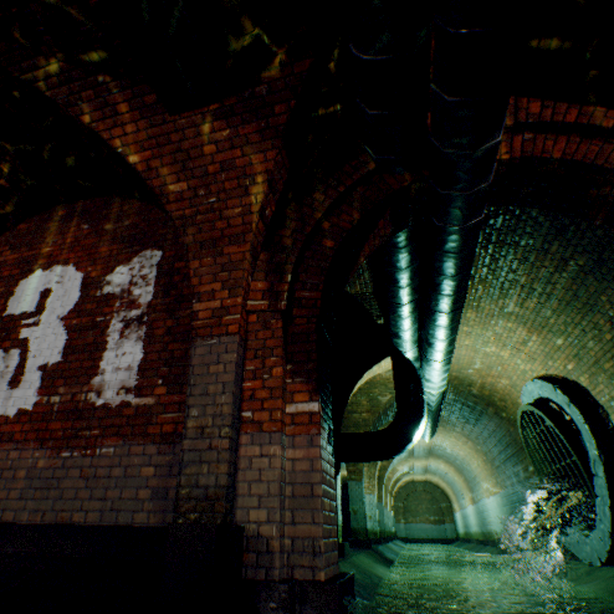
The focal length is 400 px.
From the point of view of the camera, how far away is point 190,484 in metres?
2.99

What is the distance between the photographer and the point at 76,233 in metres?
5.15

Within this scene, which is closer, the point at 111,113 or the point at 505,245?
the point at 111,113

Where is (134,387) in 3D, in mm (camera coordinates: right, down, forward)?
(-1701, 793, 3764)

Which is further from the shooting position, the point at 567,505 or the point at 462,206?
the point at 567,505

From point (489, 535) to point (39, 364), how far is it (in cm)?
2020

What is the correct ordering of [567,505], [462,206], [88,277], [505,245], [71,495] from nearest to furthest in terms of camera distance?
1. [71,495]
2. [462,206]
3. [88,277]
4. [505,245]
5. [567,505]

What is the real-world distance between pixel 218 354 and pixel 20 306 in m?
3.08

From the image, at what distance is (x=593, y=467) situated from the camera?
6.79 m

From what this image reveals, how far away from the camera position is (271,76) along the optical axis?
3.70m

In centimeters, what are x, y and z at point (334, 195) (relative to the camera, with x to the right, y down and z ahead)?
(27, -114, 421)

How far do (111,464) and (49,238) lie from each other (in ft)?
11.4

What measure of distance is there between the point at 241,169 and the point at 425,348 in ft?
17.2

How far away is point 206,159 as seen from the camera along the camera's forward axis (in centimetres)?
399

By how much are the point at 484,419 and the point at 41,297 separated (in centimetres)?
1277

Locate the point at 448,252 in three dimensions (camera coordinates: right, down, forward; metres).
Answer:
(1.68, -0.64, 4.98)

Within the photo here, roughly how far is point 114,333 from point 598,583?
7.96 metres

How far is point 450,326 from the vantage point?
666 cm

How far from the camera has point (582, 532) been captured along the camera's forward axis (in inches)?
307

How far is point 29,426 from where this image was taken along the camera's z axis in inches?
150

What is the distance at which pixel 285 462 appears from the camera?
10.3 feet

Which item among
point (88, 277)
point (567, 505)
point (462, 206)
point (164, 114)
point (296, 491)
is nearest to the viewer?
point (296, 491)

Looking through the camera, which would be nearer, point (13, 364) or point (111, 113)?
point (111, 113)
